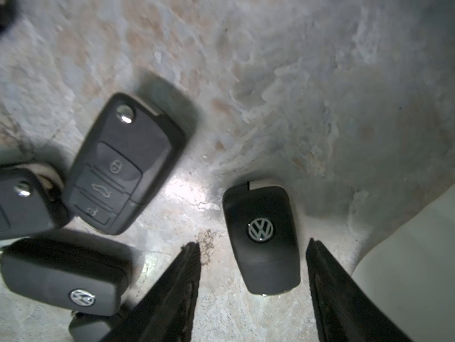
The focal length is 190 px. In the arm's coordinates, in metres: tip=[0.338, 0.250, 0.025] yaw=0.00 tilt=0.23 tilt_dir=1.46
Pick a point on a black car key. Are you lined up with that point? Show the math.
Black car key: pixel (133, 146)
Spot straight below the gripper: (249, 275)
Error right in the image ≈ -0.052 m
Error up in the image ≈ 0.061 m
Image right, in the arm's axes = (cos(yaw), sin(yaw)) = (cos(0.00), sin(0.00)) = (1.000, 0.000)
Image up, in the arm's axes = (-sin(yaw), cos(yaw)) = (0.000, 1.000)
Move = error right * image right + error up * image up = -0.052 * (1.000, 0.000) + 0.061 * (0.000, 1.000) = (-0.052, 0.061) m
New position = tip + move = (0.338, 0.250) + (-0.052, 0.061) = (0.286, 0.311) m
Length of the move = sqrt((-0.052)^2 + 0.061^2) = 0.080 m
Lined up (within 0.02 m)? 0.080 >= 0.02, so no
